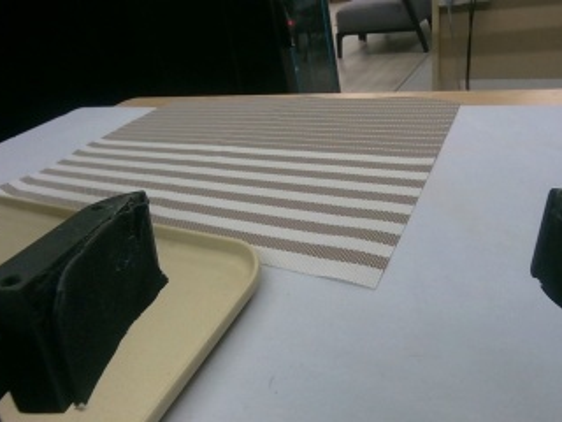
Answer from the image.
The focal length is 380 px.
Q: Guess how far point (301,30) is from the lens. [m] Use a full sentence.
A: The distance from the camera to point (301,30) is 1.897 m.
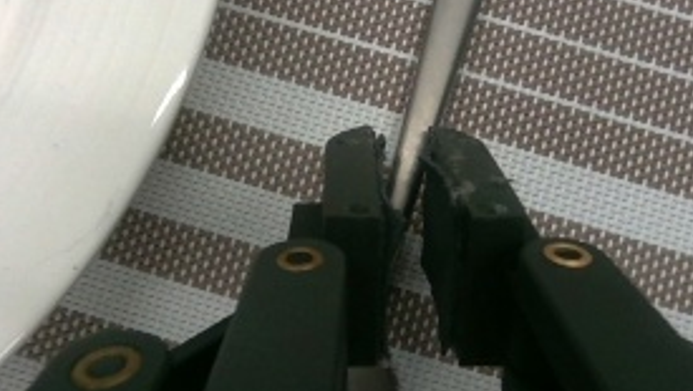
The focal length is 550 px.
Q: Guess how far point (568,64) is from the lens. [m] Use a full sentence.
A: The distance from the camera to point (568,64) is 0.114 m.
